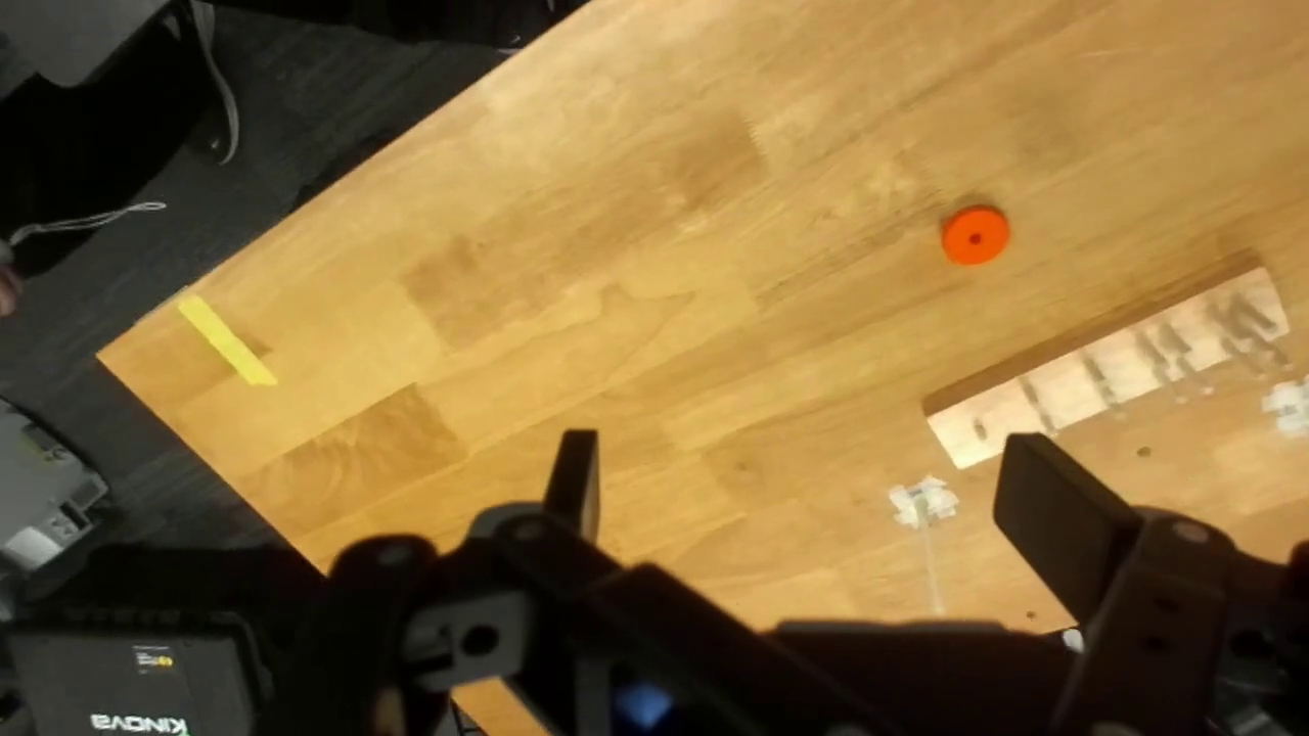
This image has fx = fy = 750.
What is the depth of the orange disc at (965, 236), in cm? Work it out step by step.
Actual size ≈ 3.9 cm
Edges: (942, 236), (1008, 236)
Apparent size = 1008 − 942 = 66 px
Depth = focal length × actual size ÷ apparent size = 750 × 3.9 ÷ 66 = 44.3 cm
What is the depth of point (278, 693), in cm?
8.3
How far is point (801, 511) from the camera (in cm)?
60.5
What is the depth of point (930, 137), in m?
0.447
